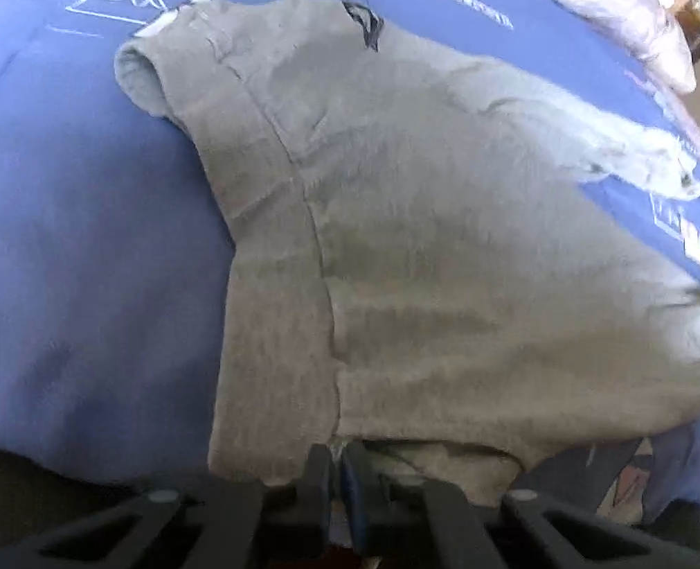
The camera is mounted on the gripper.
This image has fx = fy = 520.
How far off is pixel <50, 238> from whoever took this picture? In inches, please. 7.5
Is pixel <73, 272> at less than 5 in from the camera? No
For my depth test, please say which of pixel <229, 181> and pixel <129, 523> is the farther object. pixel <229, 181>
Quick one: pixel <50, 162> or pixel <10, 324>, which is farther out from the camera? pixel <50, 162>
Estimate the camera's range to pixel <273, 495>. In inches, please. 3.8
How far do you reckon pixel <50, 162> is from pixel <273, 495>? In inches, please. 7.9
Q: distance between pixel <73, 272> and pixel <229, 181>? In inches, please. 3.4
